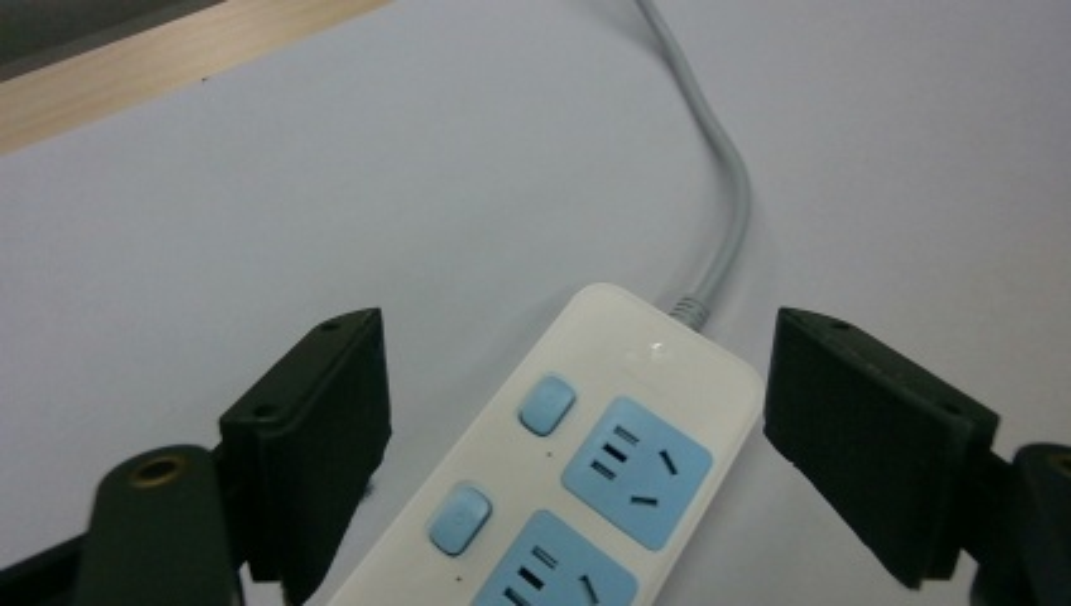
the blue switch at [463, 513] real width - 1.2cm
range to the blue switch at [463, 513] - 15.8cm
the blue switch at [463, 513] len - 1.8cm
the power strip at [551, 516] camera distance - 15.7cm
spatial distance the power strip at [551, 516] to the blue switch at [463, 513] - 2.6cm
